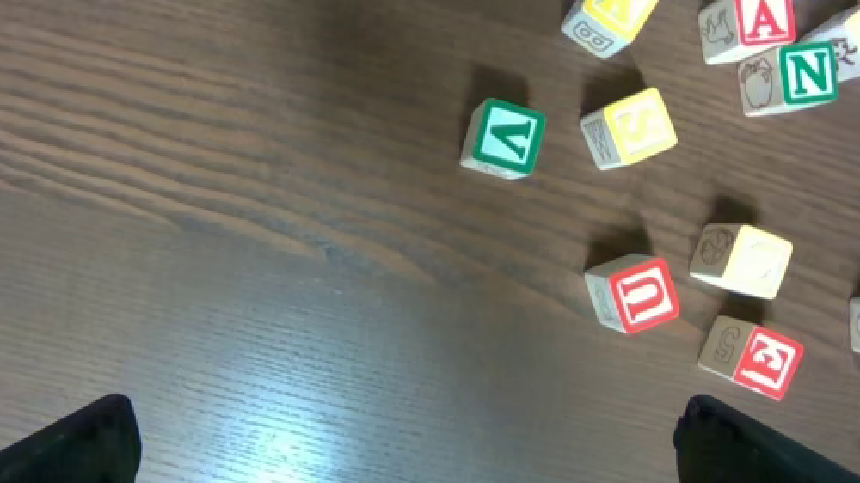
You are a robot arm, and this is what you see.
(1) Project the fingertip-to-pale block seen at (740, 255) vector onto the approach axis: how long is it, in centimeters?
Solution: 17.0
